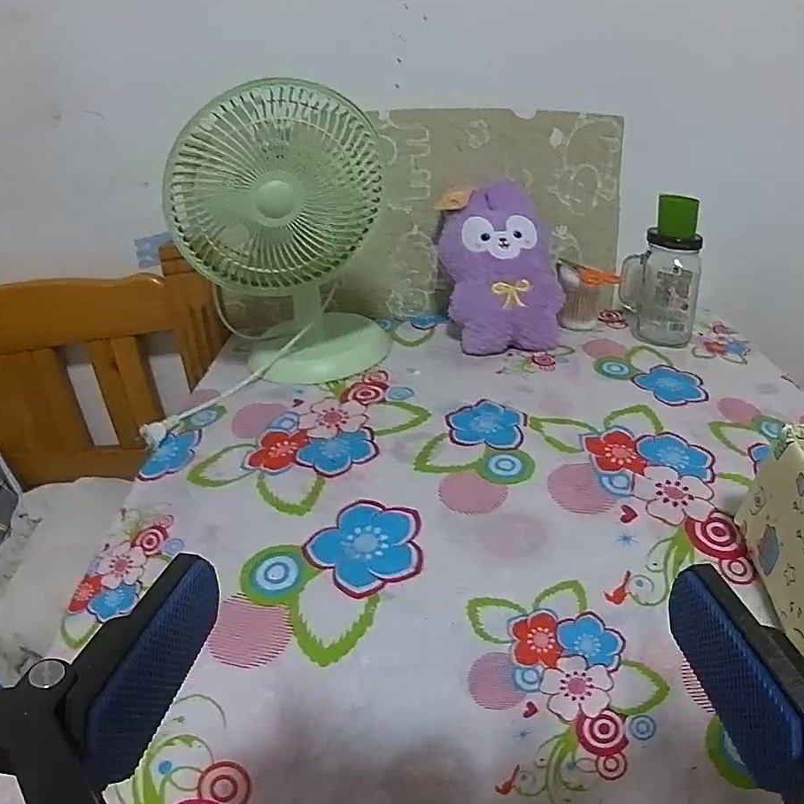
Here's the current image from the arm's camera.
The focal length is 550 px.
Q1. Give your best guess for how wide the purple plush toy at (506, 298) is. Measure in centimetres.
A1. around 11.8cm

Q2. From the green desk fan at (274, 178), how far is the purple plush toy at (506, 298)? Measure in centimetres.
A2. around 29.1cm

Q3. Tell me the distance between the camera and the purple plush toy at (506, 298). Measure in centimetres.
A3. around 61.0cm

